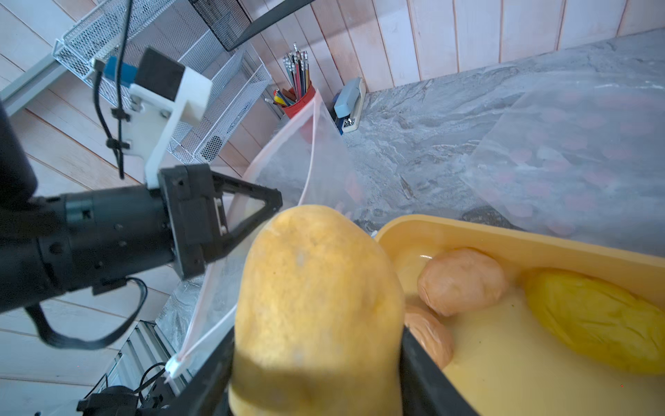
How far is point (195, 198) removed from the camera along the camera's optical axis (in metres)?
0.154

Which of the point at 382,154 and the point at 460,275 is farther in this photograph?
the point at 382,154

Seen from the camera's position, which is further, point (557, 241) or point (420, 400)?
point (557, 241)

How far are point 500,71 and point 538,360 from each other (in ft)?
1.469

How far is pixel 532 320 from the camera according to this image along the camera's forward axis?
236mm

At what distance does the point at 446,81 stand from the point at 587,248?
418 millimetres

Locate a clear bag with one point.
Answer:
(288, 162)

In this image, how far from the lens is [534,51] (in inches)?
16.25

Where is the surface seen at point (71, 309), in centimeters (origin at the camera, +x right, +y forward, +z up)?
(-55.7, 52.3, -22.0)

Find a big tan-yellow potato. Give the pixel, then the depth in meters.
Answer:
[317,287], 0.073 meters

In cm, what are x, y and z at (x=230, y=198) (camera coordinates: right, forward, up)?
(-7.7, 20.3, 0.6)

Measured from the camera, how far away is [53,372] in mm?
512

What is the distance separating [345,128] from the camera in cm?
58.1

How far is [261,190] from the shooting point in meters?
0.211

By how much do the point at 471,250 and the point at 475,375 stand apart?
0.386 feet

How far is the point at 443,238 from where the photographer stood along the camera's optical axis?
0.284 m

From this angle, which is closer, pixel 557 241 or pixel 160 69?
pixel 160 69

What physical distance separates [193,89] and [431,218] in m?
0.265

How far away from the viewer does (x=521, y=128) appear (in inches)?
13.94
